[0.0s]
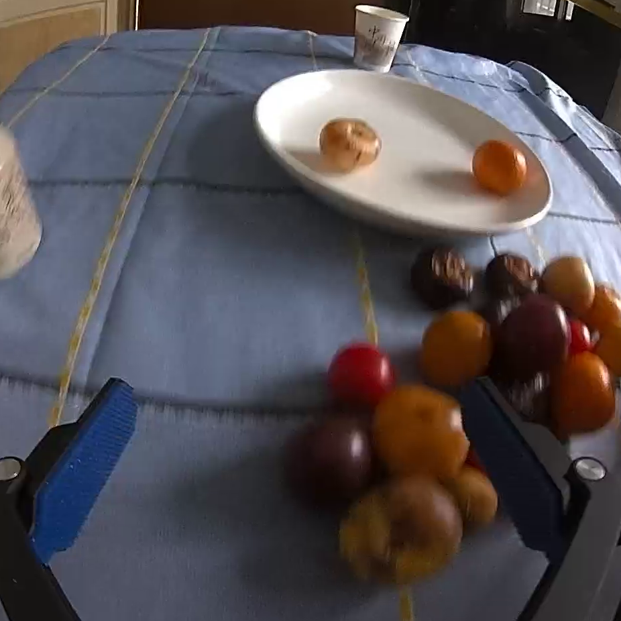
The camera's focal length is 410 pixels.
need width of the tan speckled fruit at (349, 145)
Best guess: 4.6 cm.
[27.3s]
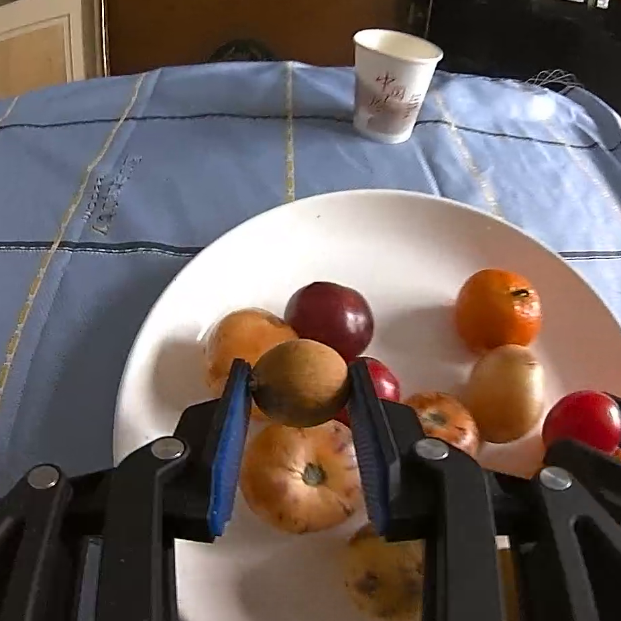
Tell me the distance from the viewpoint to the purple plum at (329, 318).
16.9 cm or so.
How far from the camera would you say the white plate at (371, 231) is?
Close to 23.2 cm.
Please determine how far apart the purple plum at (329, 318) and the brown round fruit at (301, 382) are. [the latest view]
Around 6.2 cm.
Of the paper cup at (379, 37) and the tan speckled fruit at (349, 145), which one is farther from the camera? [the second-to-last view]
The paper cup is further.
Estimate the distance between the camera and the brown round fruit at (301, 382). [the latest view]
Close to 10.9 cm.
